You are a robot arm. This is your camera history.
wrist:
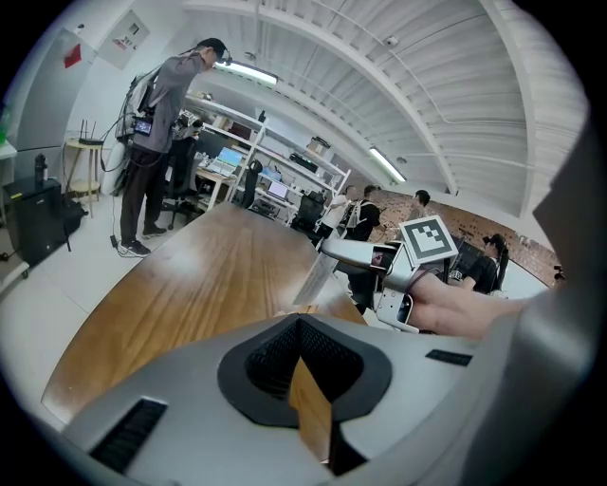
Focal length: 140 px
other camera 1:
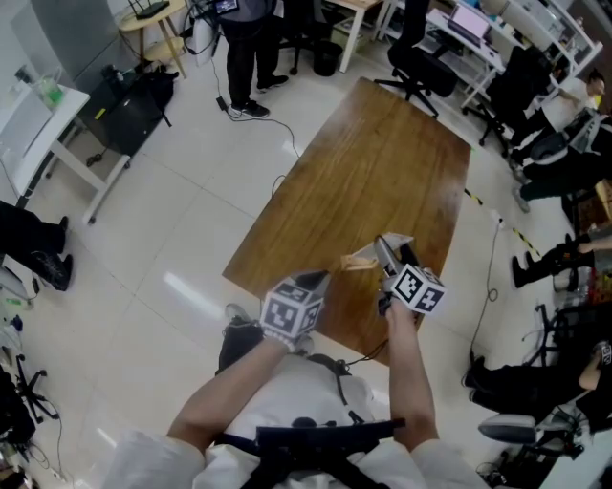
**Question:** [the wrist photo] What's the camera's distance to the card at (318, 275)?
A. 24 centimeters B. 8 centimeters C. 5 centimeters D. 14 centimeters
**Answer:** A

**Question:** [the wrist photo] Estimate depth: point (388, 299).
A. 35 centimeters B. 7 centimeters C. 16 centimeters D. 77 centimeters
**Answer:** C

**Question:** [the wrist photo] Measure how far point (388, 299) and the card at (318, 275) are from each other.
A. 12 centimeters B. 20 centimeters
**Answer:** A

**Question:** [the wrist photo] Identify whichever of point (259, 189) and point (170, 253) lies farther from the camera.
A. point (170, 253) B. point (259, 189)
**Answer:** B

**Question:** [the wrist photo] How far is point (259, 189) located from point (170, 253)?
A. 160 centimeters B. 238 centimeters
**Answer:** B

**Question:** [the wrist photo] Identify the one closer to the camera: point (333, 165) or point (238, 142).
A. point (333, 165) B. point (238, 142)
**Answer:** B

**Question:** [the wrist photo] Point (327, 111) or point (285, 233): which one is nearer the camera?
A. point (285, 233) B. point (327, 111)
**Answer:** A

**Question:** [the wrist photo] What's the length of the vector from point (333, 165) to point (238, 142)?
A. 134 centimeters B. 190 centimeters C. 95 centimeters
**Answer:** B

